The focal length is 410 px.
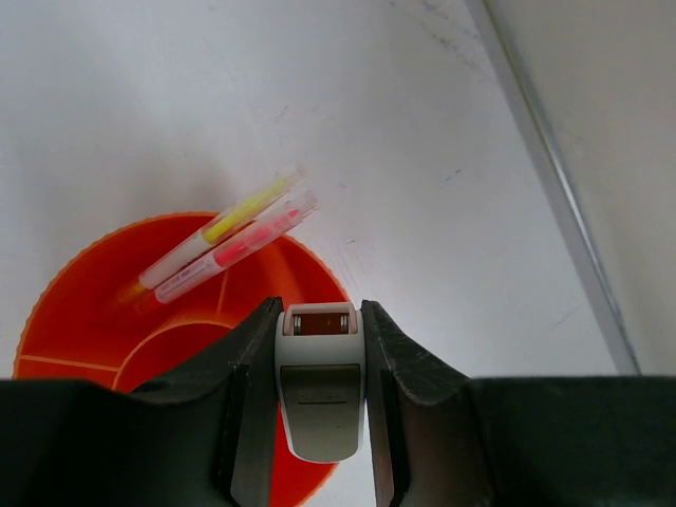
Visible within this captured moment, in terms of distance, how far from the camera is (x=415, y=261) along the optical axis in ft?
0.987

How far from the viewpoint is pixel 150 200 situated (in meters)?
0.260

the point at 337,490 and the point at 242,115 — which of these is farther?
the point at 337,490

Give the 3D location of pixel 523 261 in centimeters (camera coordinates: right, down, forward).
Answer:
(14.2, 0.2, 32.1)

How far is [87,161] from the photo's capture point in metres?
0.252

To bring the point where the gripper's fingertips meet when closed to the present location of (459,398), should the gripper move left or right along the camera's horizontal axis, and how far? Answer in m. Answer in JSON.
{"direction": "right", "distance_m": 0.016}

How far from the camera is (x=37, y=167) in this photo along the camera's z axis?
0.246 metres

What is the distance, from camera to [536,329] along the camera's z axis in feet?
1.066

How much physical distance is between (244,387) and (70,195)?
9.33 inches

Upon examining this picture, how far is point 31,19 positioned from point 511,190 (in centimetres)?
33.6

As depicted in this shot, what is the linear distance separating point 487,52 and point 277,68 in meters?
0.161

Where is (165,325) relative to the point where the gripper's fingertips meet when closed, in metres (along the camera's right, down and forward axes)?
(-0.062, 0.009, 0.008)

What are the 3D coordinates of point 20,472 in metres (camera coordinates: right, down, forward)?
(-0.024, 0.016, 0.030)

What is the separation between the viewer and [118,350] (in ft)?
0.611

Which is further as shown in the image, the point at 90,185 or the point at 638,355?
the point at 638,355

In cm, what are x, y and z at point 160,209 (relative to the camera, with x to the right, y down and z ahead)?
(-11.5, -3.2, 26.2)

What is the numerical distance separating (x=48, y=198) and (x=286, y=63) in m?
0.172

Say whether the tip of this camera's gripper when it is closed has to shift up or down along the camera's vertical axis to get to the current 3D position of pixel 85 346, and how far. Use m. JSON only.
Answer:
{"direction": "down", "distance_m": 0.022}

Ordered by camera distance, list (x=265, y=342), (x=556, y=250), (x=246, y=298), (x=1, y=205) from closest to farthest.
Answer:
1. (x=265, y=342)
2. (x=246, y=298)
3. (x=1, y=205)
4. (x=556, y=250)

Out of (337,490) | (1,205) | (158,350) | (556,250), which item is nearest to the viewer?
(158,350)

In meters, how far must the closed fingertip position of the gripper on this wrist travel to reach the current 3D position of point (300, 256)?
0.048

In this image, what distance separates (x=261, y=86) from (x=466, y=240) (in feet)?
0.596

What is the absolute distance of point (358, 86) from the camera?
0.288 meters

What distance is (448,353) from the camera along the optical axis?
30.9cm

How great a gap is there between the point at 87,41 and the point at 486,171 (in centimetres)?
28.0

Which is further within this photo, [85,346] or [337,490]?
[337,490]

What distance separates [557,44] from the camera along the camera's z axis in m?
0.295
